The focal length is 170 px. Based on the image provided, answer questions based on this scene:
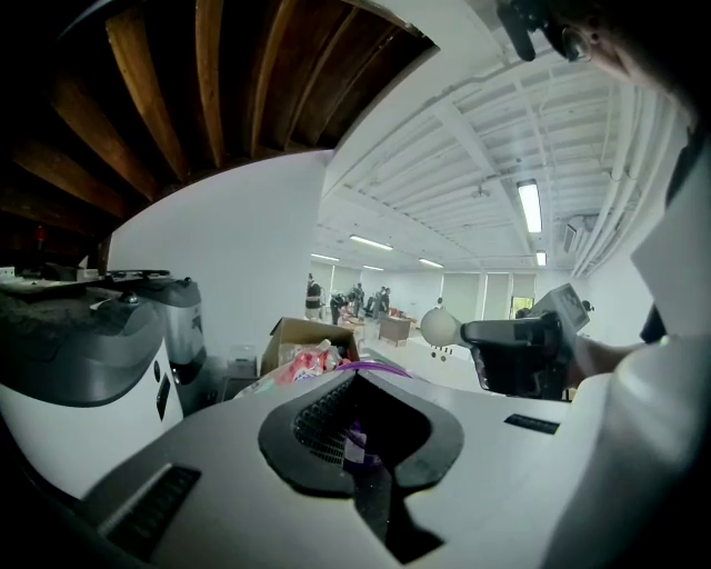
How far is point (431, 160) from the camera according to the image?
144.1 cm

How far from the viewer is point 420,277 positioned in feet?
17.338

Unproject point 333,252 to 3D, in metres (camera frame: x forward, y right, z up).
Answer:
(4.906, -0.588, 1.011)

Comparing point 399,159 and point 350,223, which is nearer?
point 399,159

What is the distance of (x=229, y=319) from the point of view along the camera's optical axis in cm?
109.4

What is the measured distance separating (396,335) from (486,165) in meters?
3.988

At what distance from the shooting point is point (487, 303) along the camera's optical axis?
4302mm

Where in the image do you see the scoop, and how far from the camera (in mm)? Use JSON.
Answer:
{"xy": [441, 326], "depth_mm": 189}

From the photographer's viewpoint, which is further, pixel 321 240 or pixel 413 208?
pixel 321 240

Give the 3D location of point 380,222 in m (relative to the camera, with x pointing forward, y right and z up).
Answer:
(3.212, 0.537, 1.282)

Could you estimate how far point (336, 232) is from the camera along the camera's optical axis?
3.985 metres

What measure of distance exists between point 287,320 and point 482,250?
4537mm

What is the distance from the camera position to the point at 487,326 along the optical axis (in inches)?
6.56

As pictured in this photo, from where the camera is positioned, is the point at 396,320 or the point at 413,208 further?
the point at 396,320

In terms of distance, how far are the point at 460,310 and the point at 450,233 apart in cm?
272.2

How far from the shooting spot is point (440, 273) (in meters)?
5.086

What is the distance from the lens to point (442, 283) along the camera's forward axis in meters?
5.038

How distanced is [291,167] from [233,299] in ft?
4.023
